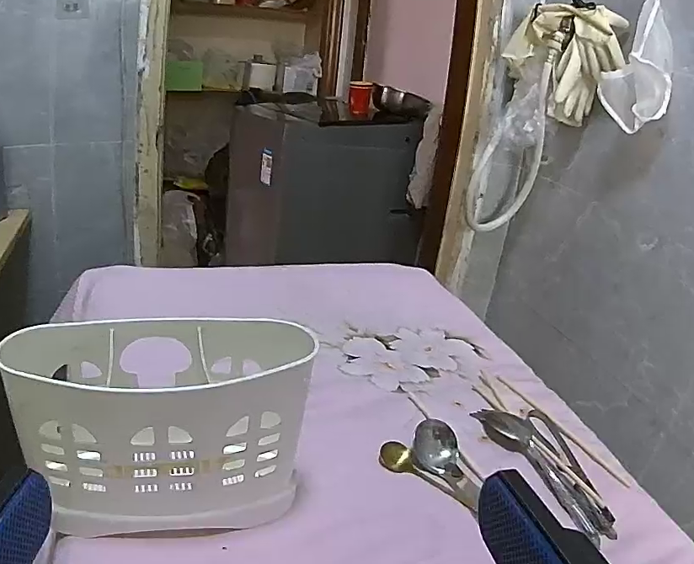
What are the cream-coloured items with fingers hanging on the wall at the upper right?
Rubber gloves
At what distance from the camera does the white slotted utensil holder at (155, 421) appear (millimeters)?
about 250 mm
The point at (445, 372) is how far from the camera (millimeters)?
about 540 mm
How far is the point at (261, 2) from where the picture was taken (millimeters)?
about 1990 mm
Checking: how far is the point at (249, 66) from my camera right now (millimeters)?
about 2002 mm
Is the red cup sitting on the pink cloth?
No, it isn't.
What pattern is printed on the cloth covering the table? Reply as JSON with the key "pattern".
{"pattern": "flowers"}
